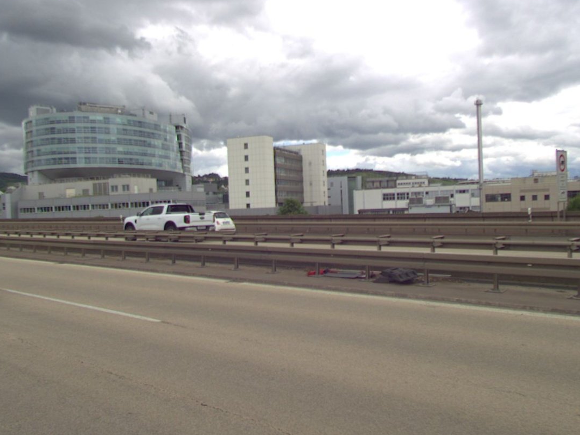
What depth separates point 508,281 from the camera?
970cm

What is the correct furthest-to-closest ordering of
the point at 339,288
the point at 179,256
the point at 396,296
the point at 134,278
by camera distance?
the point at 179,256, the point at 134,278, the point at 339,288, the point at 396,296

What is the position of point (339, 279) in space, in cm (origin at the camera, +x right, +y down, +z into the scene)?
(102, 126, 1120)

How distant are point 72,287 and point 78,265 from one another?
569 cm

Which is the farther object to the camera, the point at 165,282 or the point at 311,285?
the point at 165,282

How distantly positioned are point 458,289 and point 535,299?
1.44 meters

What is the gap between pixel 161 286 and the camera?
37.2ft

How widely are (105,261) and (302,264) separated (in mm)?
7361

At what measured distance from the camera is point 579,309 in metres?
7.69

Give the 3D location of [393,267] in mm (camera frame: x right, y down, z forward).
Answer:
(2090, 985, 10873)

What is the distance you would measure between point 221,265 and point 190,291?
407 centimetres

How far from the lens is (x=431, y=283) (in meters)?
10.1

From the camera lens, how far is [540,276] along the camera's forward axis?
9437 millimetres

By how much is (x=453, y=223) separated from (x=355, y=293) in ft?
52.7

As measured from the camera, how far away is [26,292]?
35.0ft

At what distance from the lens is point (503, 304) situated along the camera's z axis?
27.3 ft

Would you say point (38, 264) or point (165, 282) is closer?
point (165, 282)

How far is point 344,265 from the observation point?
1223 centimetres

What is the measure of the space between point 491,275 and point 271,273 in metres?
4.95

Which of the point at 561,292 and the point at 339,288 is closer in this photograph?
the point at 561,292

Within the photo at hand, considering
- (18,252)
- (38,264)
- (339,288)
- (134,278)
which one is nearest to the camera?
(339,288)

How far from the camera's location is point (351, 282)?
10.7m

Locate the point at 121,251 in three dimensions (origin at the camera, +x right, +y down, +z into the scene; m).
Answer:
(-5.37, 1.07, 17.15)
